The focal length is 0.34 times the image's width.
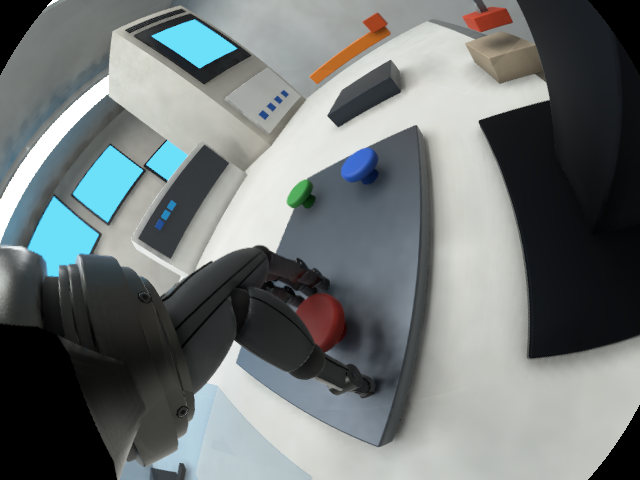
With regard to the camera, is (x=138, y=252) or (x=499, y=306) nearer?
(x=499, y=306)

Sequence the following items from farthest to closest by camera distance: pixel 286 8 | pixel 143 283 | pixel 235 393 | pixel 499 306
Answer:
pixel 286 8 → pixel 235 393 → pixel 499 306 → pixel 143 283

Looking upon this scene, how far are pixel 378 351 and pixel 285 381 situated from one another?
0.09 metres

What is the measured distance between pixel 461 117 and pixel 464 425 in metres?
0.29

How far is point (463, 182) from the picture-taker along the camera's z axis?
0.504ft

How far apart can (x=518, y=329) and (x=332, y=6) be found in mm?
2557

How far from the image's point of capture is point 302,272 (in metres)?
0.15

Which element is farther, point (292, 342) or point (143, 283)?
point (292, 342)

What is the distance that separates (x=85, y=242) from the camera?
1.59 m

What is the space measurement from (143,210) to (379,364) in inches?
131.68

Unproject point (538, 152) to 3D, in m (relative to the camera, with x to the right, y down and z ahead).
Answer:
(0.165, -0.066, 0.094)

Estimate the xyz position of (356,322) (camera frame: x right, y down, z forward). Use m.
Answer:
(0.026, 0.058, 0.143)

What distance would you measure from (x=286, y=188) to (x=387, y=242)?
346 mm

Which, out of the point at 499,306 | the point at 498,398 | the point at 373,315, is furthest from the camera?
the point at 373,315

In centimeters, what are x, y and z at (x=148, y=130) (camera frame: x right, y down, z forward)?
(-270.6, -172.8, 235.3)

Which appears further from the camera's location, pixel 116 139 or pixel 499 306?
pixel 116 139

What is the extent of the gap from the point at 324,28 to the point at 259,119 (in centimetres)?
160.2

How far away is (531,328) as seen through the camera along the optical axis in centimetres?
6.5

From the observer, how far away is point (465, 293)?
11.4 centimetres

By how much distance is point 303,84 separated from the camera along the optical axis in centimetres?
212.3

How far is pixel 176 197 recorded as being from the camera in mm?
796

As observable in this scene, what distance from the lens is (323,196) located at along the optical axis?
0.28 metres

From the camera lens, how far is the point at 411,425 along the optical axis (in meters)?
0.09
